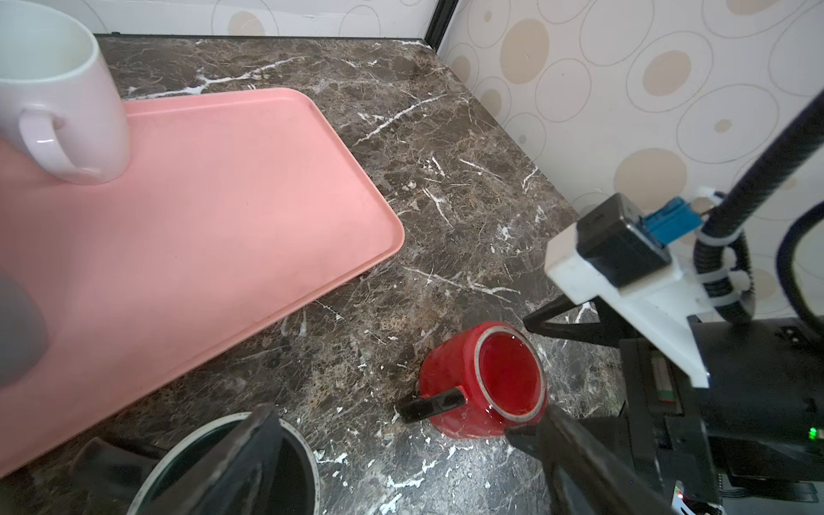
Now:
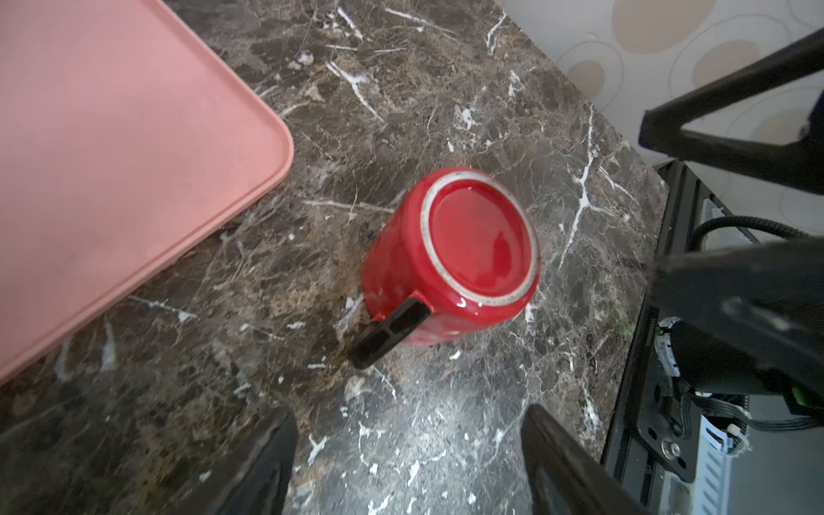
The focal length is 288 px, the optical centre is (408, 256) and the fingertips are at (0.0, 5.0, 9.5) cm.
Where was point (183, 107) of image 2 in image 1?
[349, 205]
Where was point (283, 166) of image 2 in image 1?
[398, 246]
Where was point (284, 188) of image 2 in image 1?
[394, 257]
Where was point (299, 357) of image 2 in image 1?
[393, 357]
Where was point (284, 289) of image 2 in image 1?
[388, 315]
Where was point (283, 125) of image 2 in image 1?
[400, 222]
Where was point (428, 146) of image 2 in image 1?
[478, 247]
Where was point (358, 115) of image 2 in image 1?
[438, 221]
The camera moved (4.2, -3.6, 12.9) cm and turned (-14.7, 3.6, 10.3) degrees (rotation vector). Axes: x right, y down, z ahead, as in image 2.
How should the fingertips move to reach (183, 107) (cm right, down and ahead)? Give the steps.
Same point in image 1: (349, 205)
Lens distortion: small
With the camera's turn undone = (349, 205) rotated by (14.7, -3.6, -10.3) degrees = (308, 137)
Shift in x = 308 - 183 = 125 px
Pixels from centre = 308 - 408 = -100 px
Depth = (focal length * move right - pixels from centre * move ahead) / shift = (288 * 4.2 - (-100) * 12.9) / 125 = (1209.6 - (-1290)) / 125 = 2499.6 / 125 = 20.0 cm
Right of the camera: about -15.7 cm
Down from the camera: about -9.7 cm
From the fingertips = (right, down, depth) - fingertips = (-15.7, -9.7, 20.0) - (0.0, 5.0, 9.5) = (-15.7, -14.7, 10.5) cm
Between the fingers? no
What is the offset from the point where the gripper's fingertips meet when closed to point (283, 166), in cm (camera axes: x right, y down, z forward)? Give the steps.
Same point in image 1: (398, 246)
Lens distortion: small
With the camera's turn undone = (398, 246) rotated by (14.7, -3.6, -10.3) degrees = (370, 174)
Shift in x = 370 - 283 = 87 px
Pixels from centre = 370 - 408 = -38 px
Depth = (focal length * move right - pixels from centre * move ahead) / shift = (288 * 4.2 - (-38) * 12.9) / 87 = (1209.6 - (-490.2)) / 87 = 1699.8 / 87 = 19.5 cm
Right of the camera: about -8.4 cm
Down from the camera: about -5.7 cm
From the fingertips = (right, down, depth) - fingertips = (-8.4, -5.7, 19.5) - (0.0, 5.0, 9.5) = (-8.4, -10.7, 10.0) cm
Between the fingers? no
